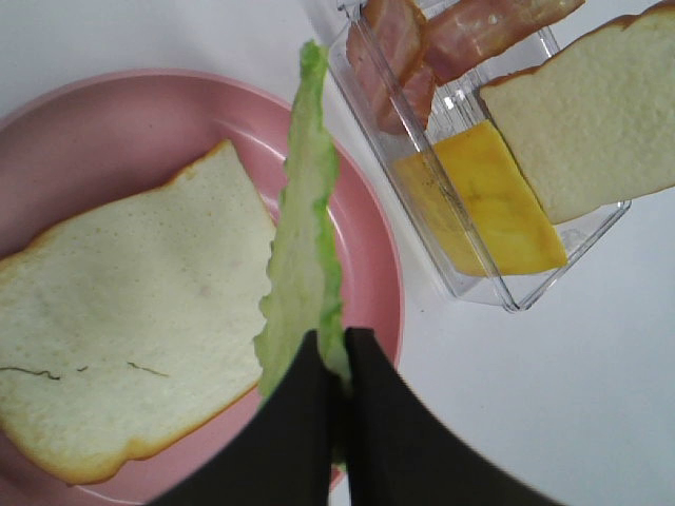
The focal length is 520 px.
Operator: What's the camera depth reading for the surface at [458, 156]? Round it.
Robot: about 26 cm
Operator: Tell me the distance from the viewpoint to the surface at [83, 77]. Round it.
Robot: about 24 cm
Operator: Estimate how far the surface at [252, 224] lies from the surface at [83, 77] in the physical scene. Round it.
Robot: about 10 cm
Operator: What's the distance from my viewpoint to the surface at [529, 357]? Round it.
Robot: about 35 cm
Operator: Depth to the surface at [584, 245], please. Round it.
Robot: about 32 cm
Operator: Checking: how far is the surface at [110, 134] from the surface at [458, 156]? Round it.
Robot: about 17 cm
Operator: Work out which of the surface at [59, 235] and the surface at [252, 224] is closer to the camera.
Robot: the surface at [59, 235]
